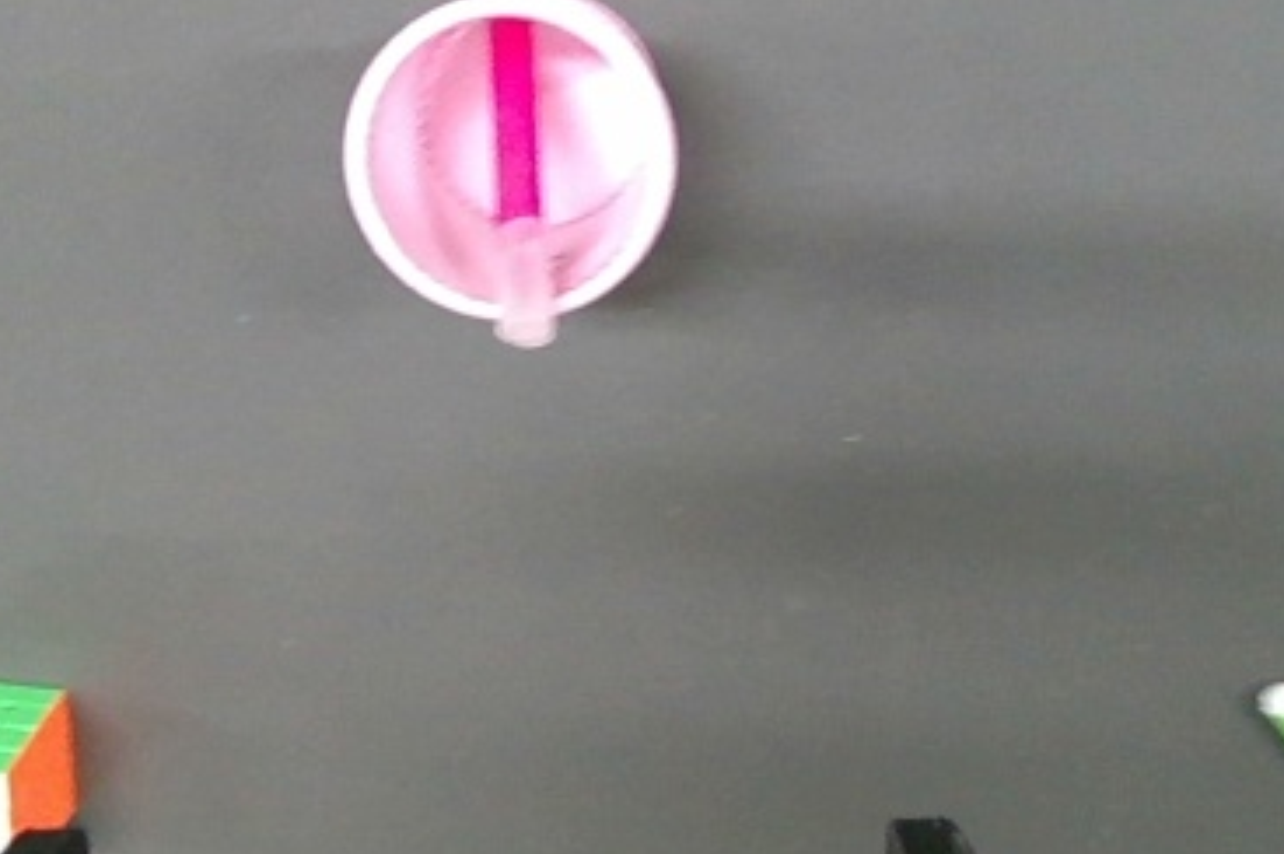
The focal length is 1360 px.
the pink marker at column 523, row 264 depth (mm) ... 429
